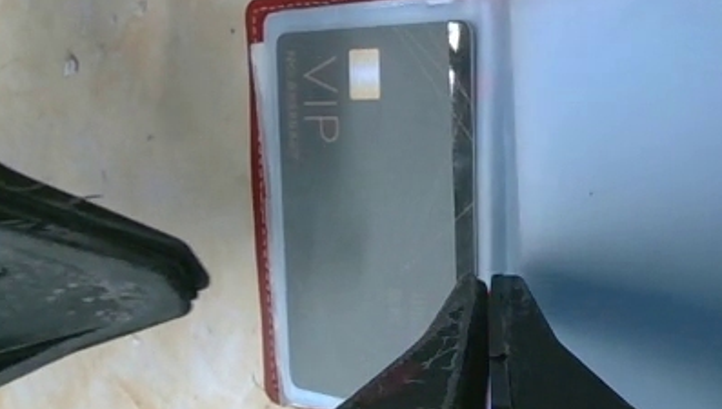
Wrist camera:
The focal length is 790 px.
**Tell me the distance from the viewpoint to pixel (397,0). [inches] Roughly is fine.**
~7 in.

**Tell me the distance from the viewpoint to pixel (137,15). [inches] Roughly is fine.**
~10 in.

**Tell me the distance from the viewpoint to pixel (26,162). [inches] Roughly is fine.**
~12 in.

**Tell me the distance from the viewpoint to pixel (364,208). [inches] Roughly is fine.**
~7 in.

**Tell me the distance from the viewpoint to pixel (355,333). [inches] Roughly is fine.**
~7 in.

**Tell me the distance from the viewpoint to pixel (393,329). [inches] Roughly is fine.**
~7 in.

